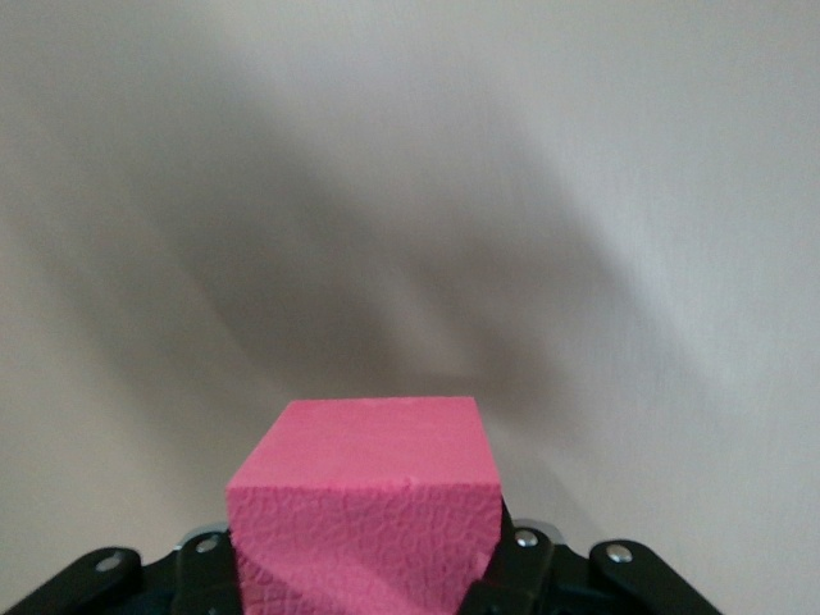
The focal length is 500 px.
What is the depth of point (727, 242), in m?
0.182
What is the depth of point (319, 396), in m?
0.229
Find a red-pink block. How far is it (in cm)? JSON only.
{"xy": [365, 500], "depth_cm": 10.5}
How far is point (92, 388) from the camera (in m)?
0.260
